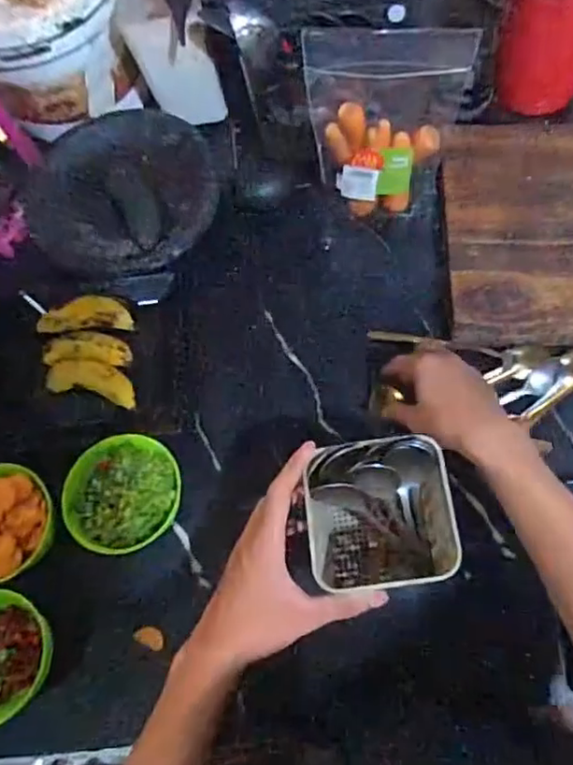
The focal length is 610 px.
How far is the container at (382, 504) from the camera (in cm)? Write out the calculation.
Edges: (304, 515), (456, 516)
Real size: about 13.5 cm
Apparent size = sqrt((456 - 304)^2 + (516 - 515)^2) = 152 px
Distance = focal length * real size / apparent size = 610 * 13.5 / 152 = 54.2 cm
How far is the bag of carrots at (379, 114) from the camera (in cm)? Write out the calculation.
Edges: (303, 73), (474, 73)
Real size: about 18.6 cm
Apparent size = 474 - 303 = 171 px
Distance = focal length * real size / apparent size = 610 * 18.6 / 171 = 66.4 cm
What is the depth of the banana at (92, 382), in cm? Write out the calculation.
Edges: (46, 374), (135, 394)
Real size: about 10.0 cm
Apparent size = sqrt((135 - 46)^2 + (394 - 374)^2) = 91 px
Distance = focal length * real size / apparent size = 610 * 10.0 / 91 = 67.0 cm
